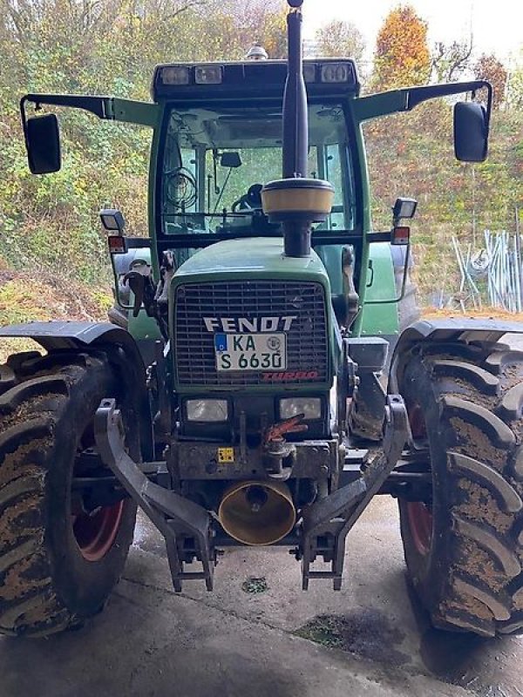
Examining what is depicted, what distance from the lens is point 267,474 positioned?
2293mm

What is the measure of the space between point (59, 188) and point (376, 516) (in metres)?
8.73

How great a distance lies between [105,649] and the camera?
270 cm

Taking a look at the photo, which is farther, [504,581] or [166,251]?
[166,251]

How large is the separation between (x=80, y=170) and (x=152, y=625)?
32.0 ft

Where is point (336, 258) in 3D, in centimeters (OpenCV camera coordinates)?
(39, -48, 351)

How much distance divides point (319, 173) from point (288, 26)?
3.56ft

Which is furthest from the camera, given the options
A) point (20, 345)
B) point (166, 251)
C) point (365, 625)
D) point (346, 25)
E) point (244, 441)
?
point (346, 25)

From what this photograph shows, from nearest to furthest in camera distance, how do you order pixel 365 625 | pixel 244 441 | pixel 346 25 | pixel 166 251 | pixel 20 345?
pixel 244 441 → pixel 365 625 → pixel 166 251 → pixel 20 345 → pixel 346 25

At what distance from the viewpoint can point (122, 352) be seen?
9.65 feet

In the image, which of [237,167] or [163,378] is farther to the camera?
[237,167]

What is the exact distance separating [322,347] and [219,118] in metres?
1.69

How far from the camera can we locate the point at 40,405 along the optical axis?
2477 mm

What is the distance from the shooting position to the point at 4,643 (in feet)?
9.04

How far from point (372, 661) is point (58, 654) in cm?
125

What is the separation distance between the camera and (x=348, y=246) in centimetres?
346

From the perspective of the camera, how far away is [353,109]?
3.37 metres

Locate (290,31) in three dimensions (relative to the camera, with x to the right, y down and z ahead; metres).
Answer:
(0.11, -1.23, 2.59)

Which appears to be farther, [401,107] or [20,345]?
[20,345]

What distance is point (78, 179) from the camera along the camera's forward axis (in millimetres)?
11109

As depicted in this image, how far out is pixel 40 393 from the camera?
8.30ft

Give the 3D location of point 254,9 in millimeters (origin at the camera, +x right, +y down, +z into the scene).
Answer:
(-165, -8570, 16766)

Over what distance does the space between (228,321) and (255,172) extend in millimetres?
1566
